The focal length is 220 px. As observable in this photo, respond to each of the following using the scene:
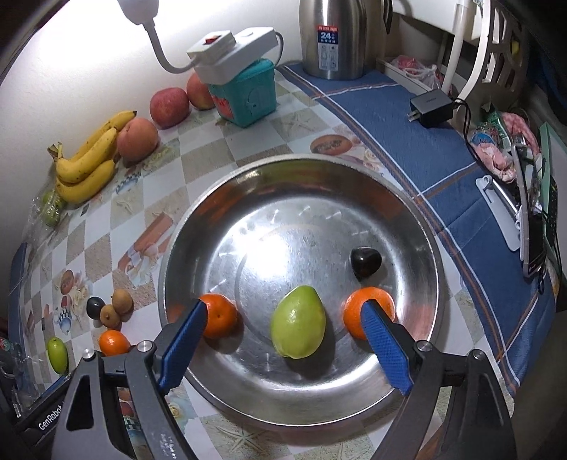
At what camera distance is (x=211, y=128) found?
0.283 metres

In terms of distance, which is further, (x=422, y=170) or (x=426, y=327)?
(x=422, y=170)

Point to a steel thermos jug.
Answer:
[333, 38]

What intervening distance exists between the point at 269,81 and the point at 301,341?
0.982ft

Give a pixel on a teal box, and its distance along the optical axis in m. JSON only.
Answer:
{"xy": [247, 94], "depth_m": 0.226}

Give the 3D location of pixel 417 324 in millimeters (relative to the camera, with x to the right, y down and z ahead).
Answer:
(107, 65, 139)

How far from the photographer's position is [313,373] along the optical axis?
0.152 meters

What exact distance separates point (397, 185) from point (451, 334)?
166 millimetres

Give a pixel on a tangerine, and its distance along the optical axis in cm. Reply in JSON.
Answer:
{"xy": [220, 314], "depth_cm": 15.3}

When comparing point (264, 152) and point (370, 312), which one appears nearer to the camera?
point (370, 312)

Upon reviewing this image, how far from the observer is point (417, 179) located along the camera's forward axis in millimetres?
211

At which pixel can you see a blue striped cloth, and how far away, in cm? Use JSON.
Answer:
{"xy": [418, 141], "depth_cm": 23.6}

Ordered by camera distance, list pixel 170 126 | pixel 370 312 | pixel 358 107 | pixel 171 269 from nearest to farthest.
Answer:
pixel 370 312, pixel 171 269, pixel 358 107, pixel 170 126

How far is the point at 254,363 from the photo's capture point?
16.0 centimetres

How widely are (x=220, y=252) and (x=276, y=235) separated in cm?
5.5

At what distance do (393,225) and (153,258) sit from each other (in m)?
0.246

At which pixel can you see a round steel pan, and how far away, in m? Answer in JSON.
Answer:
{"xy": [354, 381], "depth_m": 0.141}

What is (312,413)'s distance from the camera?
0.121 metres

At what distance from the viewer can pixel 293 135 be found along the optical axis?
0.255m

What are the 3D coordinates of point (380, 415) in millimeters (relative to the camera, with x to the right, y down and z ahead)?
(84, 148, 127)

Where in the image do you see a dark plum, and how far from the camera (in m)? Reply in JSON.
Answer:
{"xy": [365, 262], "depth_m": 0.163}

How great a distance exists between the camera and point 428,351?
61 mm

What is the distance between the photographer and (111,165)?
0.262 meters
